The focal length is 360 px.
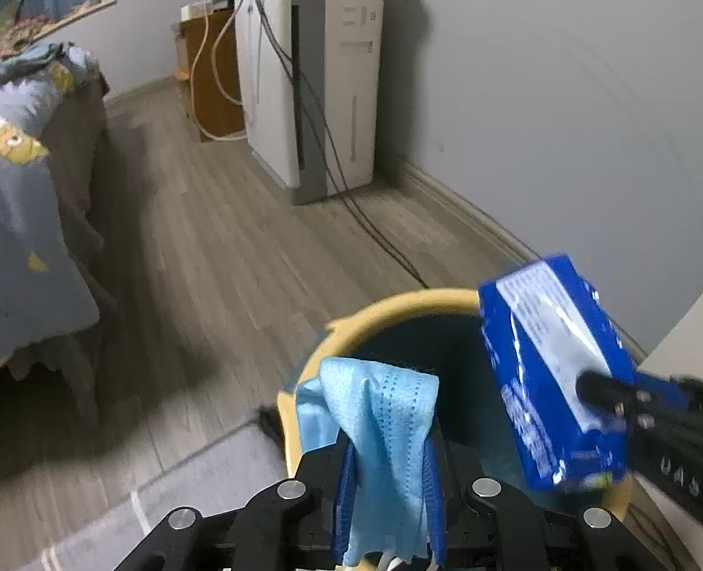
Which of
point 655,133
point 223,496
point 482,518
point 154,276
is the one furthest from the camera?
point 154,276

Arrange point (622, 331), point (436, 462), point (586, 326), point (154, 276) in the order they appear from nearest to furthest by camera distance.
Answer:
point (436, 462) < point (586, 326) < point (622, 331) < point (154, 276)

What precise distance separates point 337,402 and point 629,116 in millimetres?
554

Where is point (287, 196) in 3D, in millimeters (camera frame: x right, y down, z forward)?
(-166, -229, 906)

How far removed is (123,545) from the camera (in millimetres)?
184

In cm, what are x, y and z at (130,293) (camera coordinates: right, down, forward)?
(-49.1, 0.3, 69.9)

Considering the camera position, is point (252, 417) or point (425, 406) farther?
point (252, 417)

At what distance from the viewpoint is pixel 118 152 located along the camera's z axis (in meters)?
1.333

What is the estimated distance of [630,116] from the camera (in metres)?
0.366

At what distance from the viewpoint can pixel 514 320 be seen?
189 millimetres

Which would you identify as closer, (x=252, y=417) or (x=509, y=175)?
(x=252, y=417)

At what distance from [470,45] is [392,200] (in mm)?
438

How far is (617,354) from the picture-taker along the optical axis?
147 millimetres

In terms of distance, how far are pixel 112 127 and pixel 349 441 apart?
2.376 metres

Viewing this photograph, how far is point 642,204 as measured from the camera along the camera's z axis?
403 mm

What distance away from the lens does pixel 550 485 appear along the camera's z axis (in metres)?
0.134

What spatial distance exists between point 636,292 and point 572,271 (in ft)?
1.402

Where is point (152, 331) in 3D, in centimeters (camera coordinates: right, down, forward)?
(-38.9, 7.6, 62.6)

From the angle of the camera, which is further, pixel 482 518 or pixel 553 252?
pixel 553 252

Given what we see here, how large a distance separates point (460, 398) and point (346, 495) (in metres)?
0.341

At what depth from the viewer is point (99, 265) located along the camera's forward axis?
77.4 cm

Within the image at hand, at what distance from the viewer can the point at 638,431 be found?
0.289ft

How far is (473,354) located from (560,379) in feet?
0.595
